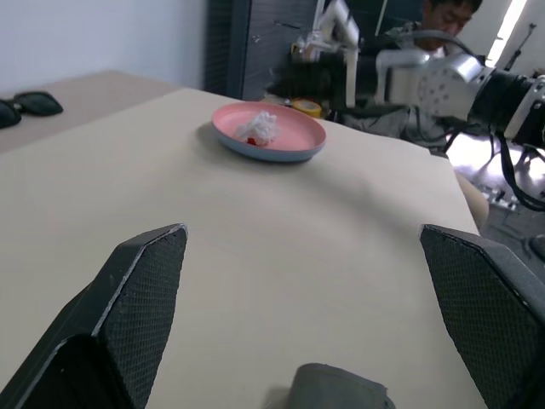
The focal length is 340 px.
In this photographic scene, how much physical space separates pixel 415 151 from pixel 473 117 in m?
0.320

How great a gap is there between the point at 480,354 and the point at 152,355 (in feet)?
0.236

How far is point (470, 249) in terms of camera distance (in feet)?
0.251

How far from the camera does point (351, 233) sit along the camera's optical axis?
380 mm

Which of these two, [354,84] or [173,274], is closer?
[173,274]

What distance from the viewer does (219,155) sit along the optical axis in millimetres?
496

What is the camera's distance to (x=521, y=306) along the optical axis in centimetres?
6.1

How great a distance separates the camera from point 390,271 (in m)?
0.334

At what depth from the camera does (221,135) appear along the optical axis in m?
0.495

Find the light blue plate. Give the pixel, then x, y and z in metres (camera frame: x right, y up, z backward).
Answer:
(270, 156), at (-0.004, 0.072, -0.488)

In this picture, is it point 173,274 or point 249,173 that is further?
point 249,173

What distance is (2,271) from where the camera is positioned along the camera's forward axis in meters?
0.256

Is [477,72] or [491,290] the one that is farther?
[477,72]

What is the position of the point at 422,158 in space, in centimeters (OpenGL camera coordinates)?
(29.0, 9.3, -64.7)

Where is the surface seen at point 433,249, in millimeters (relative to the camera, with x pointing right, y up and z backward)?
(45, -12, -94)

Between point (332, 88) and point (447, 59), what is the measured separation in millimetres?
129

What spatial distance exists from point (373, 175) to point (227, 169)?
0.229m

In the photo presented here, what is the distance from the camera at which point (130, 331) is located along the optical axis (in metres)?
0.066
